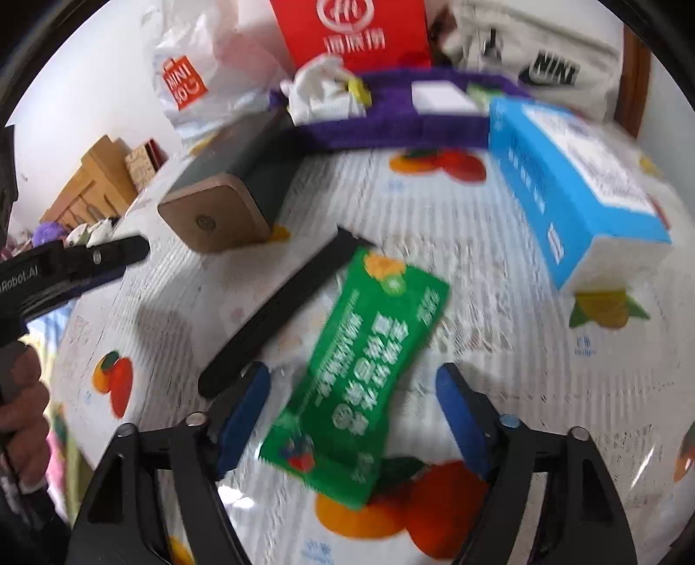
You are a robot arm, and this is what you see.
[request] i need the depth for the surface at (193, 312)
[reply] 16.8 centimetres
[request] i need the depth for the surface at (150, 167)
[reply] 58.2 centimetres
[request] i need the depth for the surface at (516, 183)
[reply] 16.0 centimetres
